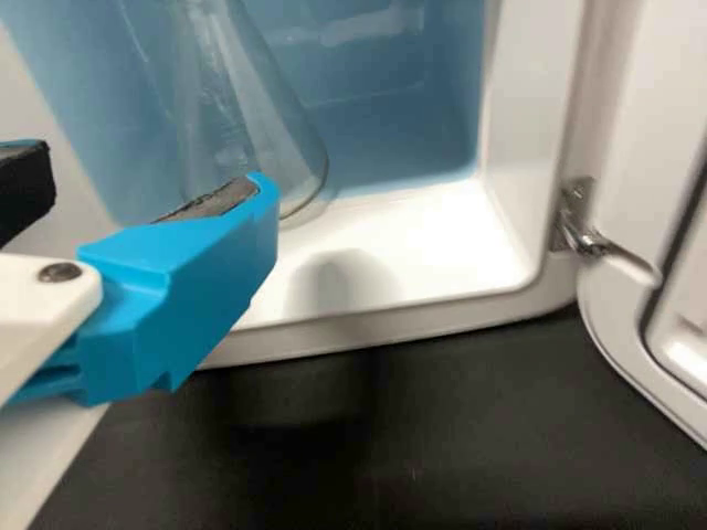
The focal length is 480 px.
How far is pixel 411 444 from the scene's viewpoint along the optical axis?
6.88 inches

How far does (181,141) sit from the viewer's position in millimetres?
284

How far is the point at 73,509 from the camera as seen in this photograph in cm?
17.6

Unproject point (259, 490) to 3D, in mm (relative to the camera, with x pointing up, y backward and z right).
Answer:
(-80, -170, -33)

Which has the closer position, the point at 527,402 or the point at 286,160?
the point at 527,402

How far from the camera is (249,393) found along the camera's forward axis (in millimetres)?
203

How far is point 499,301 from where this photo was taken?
0.198 m

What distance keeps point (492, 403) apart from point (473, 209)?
8.8 cm

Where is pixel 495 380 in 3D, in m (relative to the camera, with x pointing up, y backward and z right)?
(-0.046, -0.189, 0.055)

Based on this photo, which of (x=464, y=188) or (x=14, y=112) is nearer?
(x=14, y=112)

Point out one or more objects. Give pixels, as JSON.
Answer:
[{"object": "flask", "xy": [244, 99]}]

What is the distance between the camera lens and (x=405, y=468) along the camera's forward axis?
16.8cm

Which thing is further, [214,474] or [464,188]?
[464,188]

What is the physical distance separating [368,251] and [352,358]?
0.155ft

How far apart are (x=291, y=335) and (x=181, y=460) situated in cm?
6.2

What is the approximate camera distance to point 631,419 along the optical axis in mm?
170

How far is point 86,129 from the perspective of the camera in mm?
221

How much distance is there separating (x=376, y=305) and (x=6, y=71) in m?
0.164
